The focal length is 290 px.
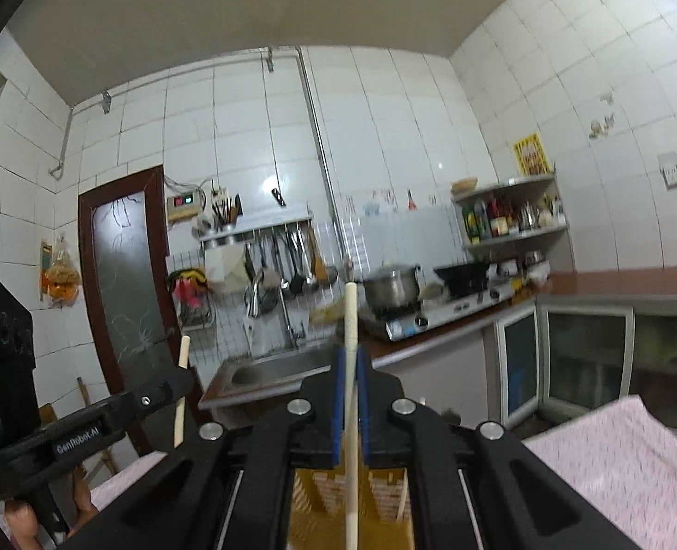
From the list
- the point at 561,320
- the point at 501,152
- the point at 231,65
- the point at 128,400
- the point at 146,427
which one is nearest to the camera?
the point at 128,400

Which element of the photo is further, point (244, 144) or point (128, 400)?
point (244, 144)

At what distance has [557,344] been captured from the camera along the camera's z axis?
1.069m

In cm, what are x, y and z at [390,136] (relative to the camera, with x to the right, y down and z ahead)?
(32.5, -88.6, 165.6)

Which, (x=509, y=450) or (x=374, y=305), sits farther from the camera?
(x=374, y=305)

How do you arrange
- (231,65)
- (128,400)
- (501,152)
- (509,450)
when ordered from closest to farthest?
(509,450) < (128,400) < (231,65) < (501,152)

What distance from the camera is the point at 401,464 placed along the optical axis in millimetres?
64

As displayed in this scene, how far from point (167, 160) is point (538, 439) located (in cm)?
188.3

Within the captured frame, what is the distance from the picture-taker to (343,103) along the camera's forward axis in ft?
5.220

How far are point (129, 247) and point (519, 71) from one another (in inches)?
106.23

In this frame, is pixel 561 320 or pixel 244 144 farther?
pixel 244 144

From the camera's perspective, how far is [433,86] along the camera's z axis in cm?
178.2

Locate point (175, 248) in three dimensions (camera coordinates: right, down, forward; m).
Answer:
(-0.861, -0.140, 1.334)

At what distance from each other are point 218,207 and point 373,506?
4.609 ft

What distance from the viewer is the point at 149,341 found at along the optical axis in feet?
4.256

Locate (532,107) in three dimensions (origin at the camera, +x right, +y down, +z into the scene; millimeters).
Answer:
(1269, -1117, 1323)

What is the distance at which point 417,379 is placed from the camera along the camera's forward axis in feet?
3.404

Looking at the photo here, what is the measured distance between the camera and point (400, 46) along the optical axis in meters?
1.684

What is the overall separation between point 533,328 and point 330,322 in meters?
1.044

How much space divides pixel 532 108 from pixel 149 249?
8.175ft

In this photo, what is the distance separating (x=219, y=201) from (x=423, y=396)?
1.329 metres

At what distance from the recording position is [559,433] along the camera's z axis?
0.980ft

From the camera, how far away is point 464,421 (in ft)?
3.651
